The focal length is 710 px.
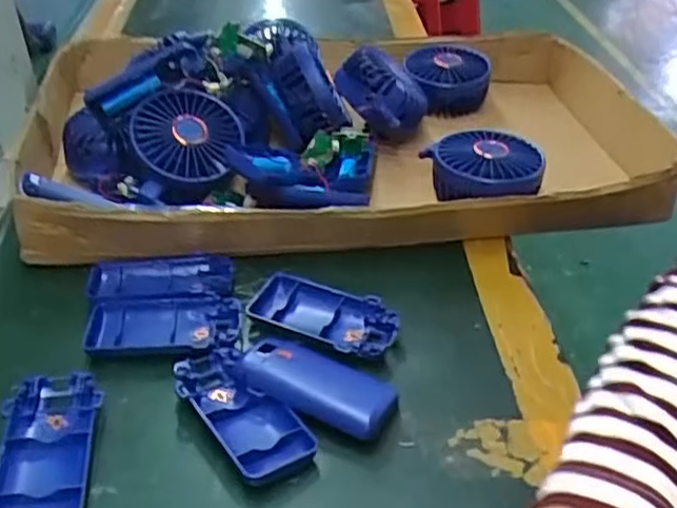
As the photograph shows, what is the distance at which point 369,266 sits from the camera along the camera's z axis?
0.53 metres

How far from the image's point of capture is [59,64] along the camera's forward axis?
70.9 centimetres

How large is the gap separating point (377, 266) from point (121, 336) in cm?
19.0

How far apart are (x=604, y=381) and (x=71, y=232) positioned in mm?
363

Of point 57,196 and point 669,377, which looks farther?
point 57,196

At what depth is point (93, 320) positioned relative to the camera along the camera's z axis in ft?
1.50

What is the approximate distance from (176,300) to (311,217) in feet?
0.36

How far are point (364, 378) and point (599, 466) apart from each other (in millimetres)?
157

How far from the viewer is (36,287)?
0.50m

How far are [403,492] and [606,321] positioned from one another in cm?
154.6

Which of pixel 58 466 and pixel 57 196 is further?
pixel 57 196

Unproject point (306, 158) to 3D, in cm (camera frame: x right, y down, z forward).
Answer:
(-2.7, -8.2, 61.4)

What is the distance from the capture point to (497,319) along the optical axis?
479 millimetres

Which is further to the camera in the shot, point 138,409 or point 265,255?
point 265,255

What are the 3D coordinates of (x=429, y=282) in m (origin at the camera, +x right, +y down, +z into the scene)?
(0.066, 0.021, 0.518)

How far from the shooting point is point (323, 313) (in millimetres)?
465

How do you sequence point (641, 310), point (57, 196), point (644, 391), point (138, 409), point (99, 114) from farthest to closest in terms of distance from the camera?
point (99, 114)
point (57, 196)
point (138, 409)
point (641, 310)
point (644, 391)

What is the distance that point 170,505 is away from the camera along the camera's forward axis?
1.189 feet

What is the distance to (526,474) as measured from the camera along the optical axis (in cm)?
37.9

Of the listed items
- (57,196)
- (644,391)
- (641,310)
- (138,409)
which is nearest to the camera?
(644,391)

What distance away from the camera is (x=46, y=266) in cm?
51.5

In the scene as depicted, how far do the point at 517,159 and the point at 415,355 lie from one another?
204mm

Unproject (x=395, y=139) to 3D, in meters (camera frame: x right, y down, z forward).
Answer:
(0.053, -0.106, 0.662)
